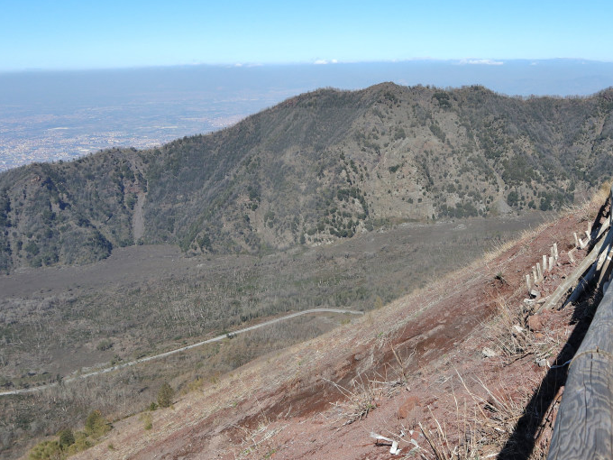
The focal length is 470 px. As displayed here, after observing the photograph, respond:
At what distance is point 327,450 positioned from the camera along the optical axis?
16.6 feet

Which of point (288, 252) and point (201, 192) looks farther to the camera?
point (201, 192)

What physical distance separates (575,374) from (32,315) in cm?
5470

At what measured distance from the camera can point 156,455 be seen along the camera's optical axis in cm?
1159

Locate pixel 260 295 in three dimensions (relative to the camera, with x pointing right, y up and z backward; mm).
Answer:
(-4146, -6134, -46434)

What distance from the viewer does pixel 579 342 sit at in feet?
15.7

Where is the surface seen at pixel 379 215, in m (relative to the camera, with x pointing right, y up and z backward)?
(8.92, 1.85, -56.16)

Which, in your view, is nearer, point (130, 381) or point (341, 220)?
point (130, 381)

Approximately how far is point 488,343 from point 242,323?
37.2 m

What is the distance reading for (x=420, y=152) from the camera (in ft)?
196

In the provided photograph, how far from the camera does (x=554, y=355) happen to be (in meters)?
4.67

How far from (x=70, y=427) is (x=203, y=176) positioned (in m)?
51.8

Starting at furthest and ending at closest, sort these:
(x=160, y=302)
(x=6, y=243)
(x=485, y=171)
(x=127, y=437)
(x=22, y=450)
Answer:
(x=6, y=243), (x=485, y=171), (x=160, y=302), (x=22, y=450), (x=127, y=437)

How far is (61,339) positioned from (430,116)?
49.4 m

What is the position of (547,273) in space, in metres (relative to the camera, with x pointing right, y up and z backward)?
(4.82, -0.88, -8.88)

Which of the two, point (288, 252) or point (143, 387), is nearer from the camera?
point (143, 387)

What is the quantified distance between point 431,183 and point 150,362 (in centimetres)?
3751

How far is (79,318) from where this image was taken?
47.8m

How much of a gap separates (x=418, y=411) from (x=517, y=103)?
75.0m

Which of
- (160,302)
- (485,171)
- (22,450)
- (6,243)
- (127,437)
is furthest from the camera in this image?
(6,243)

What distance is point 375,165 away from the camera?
196 feet

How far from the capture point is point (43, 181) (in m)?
77.5

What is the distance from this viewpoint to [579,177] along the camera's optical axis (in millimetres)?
58716
